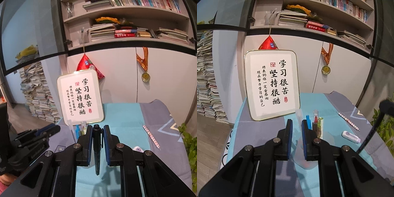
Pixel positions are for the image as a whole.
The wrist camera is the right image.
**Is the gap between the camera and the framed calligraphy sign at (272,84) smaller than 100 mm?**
no

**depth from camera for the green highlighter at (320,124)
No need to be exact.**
178 mm

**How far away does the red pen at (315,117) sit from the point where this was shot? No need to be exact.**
184 mm

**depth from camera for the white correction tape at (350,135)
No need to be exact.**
269 mm

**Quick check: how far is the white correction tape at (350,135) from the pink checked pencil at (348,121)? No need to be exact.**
88 mm

